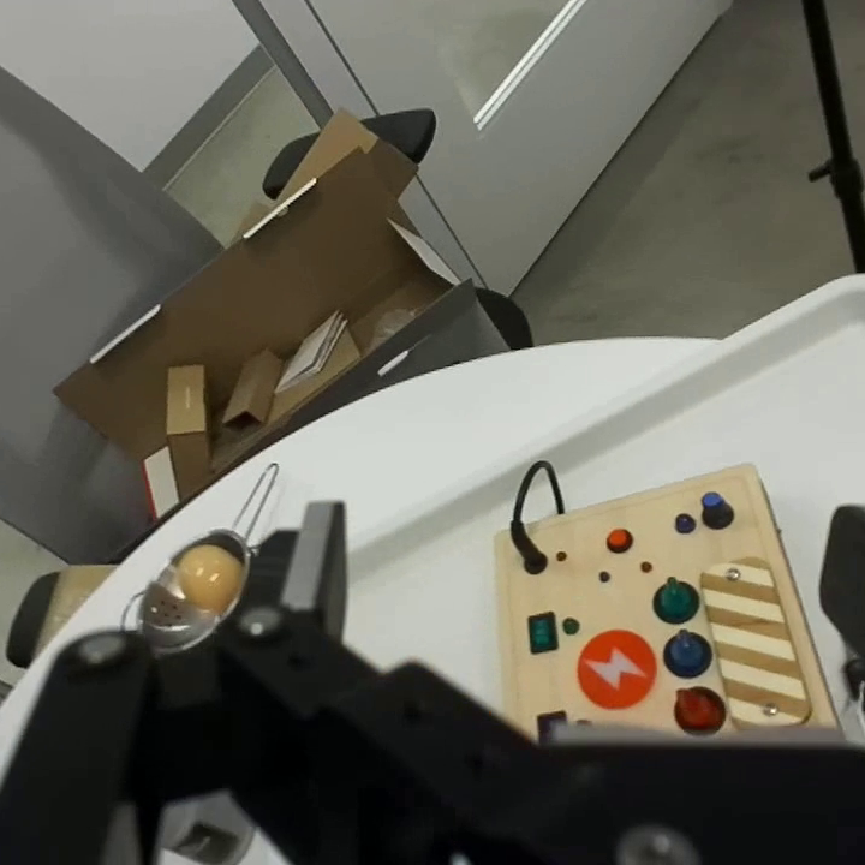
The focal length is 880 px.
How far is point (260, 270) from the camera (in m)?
0.975
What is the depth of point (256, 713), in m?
0.109
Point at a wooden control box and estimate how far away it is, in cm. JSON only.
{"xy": [637, 601], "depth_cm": 46.2}
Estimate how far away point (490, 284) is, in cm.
177.9
